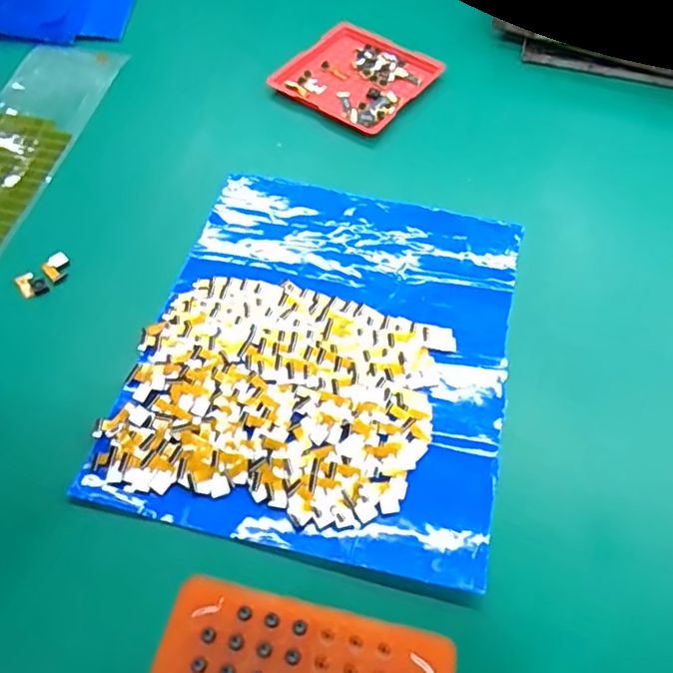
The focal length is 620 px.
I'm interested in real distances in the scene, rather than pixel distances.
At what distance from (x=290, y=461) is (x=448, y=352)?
0.348 ft

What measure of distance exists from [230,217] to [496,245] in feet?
0.555

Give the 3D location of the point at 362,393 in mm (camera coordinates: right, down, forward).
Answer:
(14, 30, 321)

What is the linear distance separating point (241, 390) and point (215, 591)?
0.136 meters

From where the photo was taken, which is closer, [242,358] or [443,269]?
[242,358]

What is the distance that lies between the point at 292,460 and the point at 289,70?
315 millimetres

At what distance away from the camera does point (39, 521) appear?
0.285 metres

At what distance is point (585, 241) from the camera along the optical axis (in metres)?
0.384

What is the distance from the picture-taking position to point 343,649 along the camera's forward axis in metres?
0.190

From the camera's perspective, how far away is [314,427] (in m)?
0.312

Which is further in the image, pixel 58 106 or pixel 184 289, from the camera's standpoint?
pixel 58 106

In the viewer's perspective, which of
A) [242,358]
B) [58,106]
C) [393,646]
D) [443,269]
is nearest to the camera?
[393,646]

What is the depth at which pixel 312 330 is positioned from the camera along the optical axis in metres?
0.343

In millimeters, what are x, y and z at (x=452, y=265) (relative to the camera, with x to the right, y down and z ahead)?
(71, -43, 375)

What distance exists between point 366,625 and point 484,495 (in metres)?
0.119

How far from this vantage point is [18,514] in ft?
0.944

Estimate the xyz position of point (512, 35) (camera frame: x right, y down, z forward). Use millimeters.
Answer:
(143, -244, 499)

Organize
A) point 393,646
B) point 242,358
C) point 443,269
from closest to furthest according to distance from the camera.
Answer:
point 393,646
point 242,358
point 443,269

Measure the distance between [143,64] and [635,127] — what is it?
375 millimetres

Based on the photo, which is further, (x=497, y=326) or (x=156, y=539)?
(x=497, y=326)

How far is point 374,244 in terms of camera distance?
1.257 ft

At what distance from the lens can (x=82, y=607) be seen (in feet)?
0.887

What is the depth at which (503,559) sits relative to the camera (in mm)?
278
